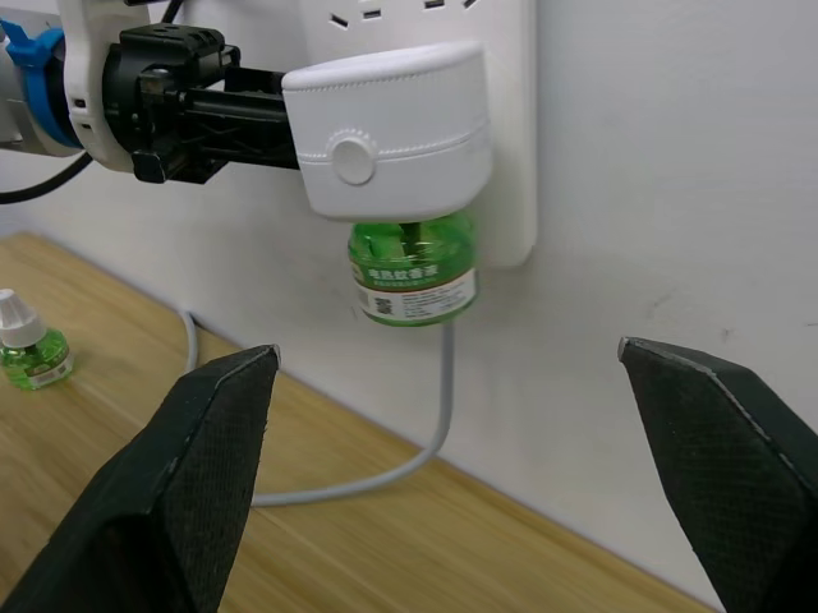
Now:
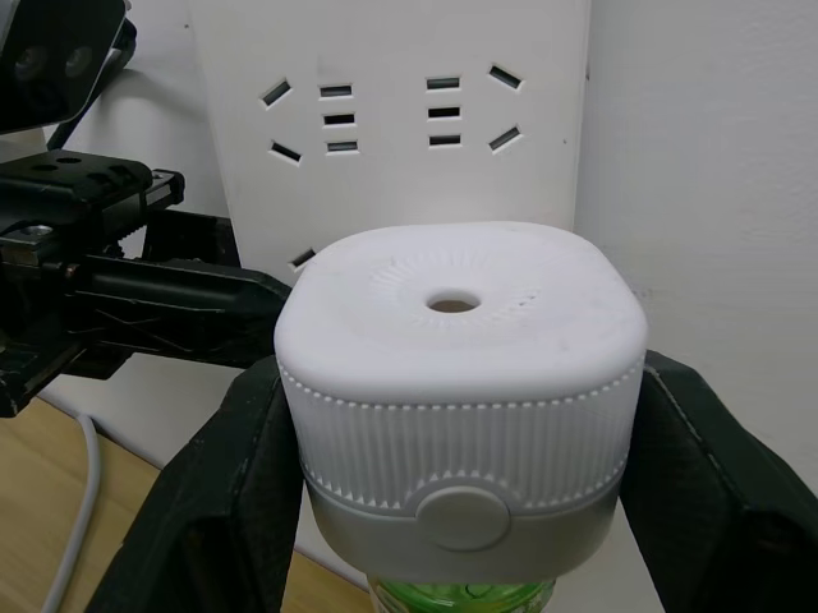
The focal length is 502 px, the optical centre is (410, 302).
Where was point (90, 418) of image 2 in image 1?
[188, 313]
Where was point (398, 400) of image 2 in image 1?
[354, 80]
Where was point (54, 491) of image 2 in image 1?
[159, 363]
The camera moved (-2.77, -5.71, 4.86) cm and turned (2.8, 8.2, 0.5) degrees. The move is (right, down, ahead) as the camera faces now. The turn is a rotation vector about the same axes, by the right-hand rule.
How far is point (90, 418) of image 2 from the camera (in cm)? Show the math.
In image 1: (188, 313)
Lens distortion: small
Corrected for the turn = (188, 313) rotated by (-2.8, -8.2, -0.5) degrees = (95, 342)
Parallax in y = 342 − 418 = -76 px
Pixels from centre = 342 − 302 = 40 px
Depth = (focal length × move down − pixels from centre × move ahead) / parallax = (502 × (-5.71) − 40 × 4.86) / (-76) = (-2866.42 − 194.4) / (-76) = -3060.82 / (-76) = 40.3 cm
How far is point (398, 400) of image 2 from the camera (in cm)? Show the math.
In image 1: (354, 80)
Lens distortion: small
Corrected for the turn = (354, 80) rotated by (-2.8, -8.2, -0.5) degrees = (280, 104)
Parallax in y = 104 − 400 = -296 px
Pixels from centre = 104 − 302 = -198 px
Depth = (focal length × move down − pixels from centre × move ahead) / parallax = (502 × (-5.71) − (-198) × 4.86) / (-296) = (-2866.42 − (-962.28)) / (-296) = -1904.14 / (-296) = 6.4 cm
